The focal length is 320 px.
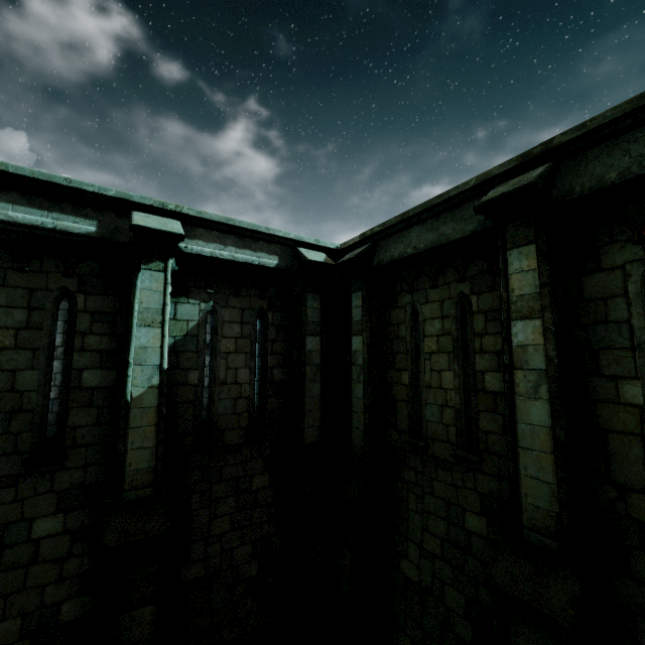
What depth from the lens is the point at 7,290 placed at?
15.3 ft

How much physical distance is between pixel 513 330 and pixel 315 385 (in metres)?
3.92

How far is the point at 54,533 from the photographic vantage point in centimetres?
465

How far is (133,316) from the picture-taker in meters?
5.05

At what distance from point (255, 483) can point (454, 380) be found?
4.23 metres

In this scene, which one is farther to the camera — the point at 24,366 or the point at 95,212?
the point at 95,212

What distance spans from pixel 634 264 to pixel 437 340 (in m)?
2.66

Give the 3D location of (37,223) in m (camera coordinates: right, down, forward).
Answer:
(-4.16, -1.45, 4.71)

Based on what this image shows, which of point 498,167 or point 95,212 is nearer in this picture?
point 498,167

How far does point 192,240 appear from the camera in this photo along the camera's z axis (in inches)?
233

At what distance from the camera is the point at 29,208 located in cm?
471

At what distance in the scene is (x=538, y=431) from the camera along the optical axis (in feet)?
12.4

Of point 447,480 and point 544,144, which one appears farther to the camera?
point 447,480

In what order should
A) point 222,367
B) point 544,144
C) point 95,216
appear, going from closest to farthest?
1. point 544,144
2. point 95,216
3. point 222,367

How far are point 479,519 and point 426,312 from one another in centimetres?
327

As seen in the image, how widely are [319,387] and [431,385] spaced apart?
2.33 m

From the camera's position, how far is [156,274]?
17.5 ft

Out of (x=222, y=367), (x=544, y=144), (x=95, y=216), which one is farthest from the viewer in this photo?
(x=222, y=367)

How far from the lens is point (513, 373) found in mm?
4043

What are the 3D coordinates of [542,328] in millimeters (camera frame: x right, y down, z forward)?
(2598, 65, 3805)

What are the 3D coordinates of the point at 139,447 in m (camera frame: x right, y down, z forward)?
(-2.81, 1.93, 4.96)

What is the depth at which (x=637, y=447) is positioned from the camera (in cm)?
340

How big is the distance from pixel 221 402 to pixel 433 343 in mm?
4078
